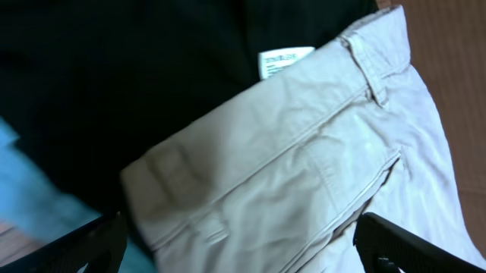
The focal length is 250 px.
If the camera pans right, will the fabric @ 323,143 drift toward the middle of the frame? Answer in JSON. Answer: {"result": "yes"}
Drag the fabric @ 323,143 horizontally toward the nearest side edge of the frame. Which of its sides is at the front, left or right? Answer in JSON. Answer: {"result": "right"}
